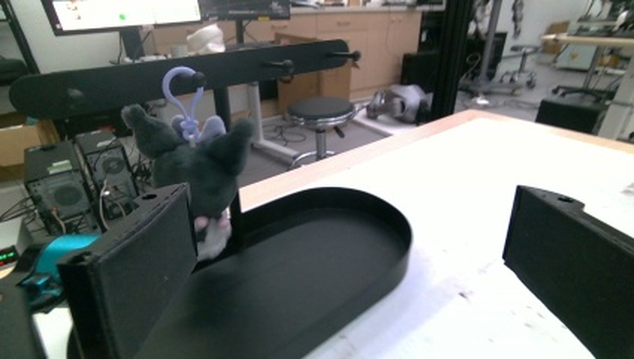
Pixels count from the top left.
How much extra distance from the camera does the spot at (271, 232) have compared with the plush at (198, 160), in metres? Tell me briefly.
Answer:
Around 0.11 metres deeper.
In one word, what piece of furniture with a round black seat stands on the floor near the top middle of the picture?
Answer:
Stool
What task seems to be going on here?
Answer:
A robot gripper seems to be handling a plush keychain at a rack with hooks.
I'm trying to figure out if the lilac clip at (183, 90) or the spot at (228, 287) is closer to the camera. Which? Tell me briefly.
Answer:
the lilac clip at (183, 90)
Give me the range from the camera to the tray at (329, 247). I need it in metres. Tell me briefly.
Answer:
It's roughly 0.34 metres from the lens.
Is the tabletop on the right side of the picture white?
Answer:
Yes, it's white.
